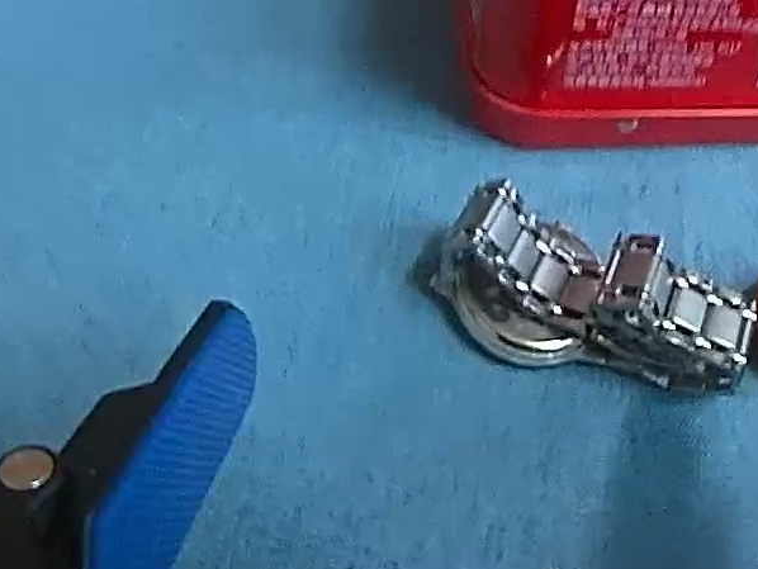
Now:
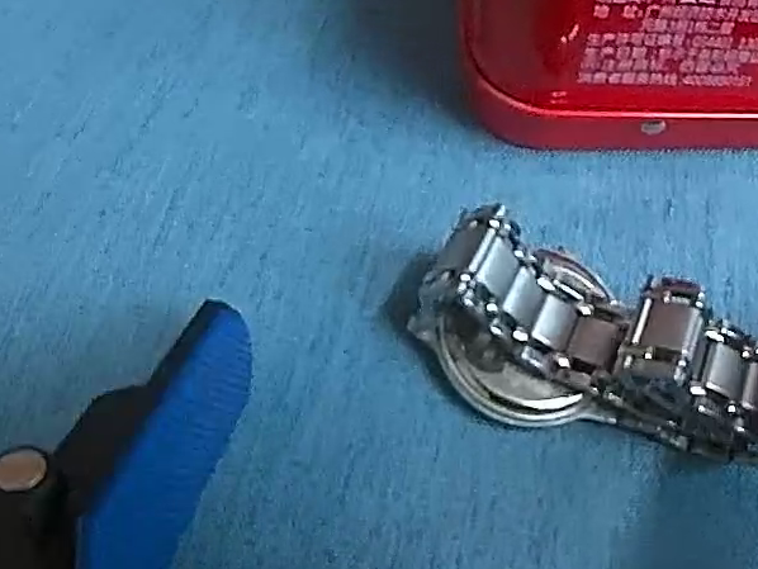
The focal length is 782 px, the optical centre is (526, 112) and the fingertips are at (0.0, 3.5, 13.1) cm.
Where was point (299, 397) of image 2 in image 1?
[337, 354]
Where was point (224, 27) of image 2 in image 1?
[253, 57]
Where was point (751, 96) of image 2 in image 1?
[707, 95]
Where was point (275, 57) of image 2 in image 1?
[299, 80]
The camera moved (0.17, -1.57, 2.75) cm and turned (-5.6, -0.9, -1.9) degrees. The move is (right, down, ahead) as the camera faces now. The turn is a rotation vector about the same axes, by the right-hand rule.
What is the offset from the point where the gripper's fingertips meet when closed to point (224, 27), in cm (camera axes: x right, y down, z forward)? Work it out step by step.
In image 1: (253, 57)
Lens distortion: significant, but it mostly cancels in the depth
Without the rotation = (253, 57) rotated by (5.6, 0.9, 1.9) degrees = (267, -29)
Disparity in y = -29 − 27 = -56 px
Pixels from centre = -29 − 112 = -141 px
Depth = (focal length × move down − pixels from centre × move ahead) ÷ disparity = (782 × (-1.57) − (-141) × 2.75) ÷ (-56) = (-1227.74 − (-387.75)) ÷ (-56) = -839.99 ÷ (-56) = 15.0 cm
Right of the camera ≈ -6.1 cm
Down from the camera ≈ -1.7 cm
Offset = (right, down, depth) − fingertips = (-6.1, -1.7, 15.0) − (0.0, 3.5, 13.1) = (-6.1, -5.2, 1.9) cm
Between the fingers? no
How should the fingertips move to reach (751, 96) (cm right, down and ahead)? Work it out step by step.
In image 1: (707, 95)
Lens distortion: small
Without the rotation = (707, 95) rotated by (5.6, 0.9, 1.9) degrees = (723, 24)
Disparity in y = 24 − 96 = -72 px
Pixels from centre = 24 − 112 = -88 px
Depth = (focal length × move down − pixels from centre × move ahead) ÷ disparity = (782 × (-1.57) − (-88) × 2.75) ÷ (-72) = (-1227.74 − (-242)) ÷ (-72) = -985.74 ÷ (-72) = 13.7 cm
Right of the camera ≈ 4.1 cm
Down from the camera ≈ -0.3 cm
Offset = (right, down, depth) − fingertips = (4.1, -0.3, 13.7) − (0.0, 3.5, 13.1) = (4.1, -3.8, 0.6) cm
Between the fingers? no
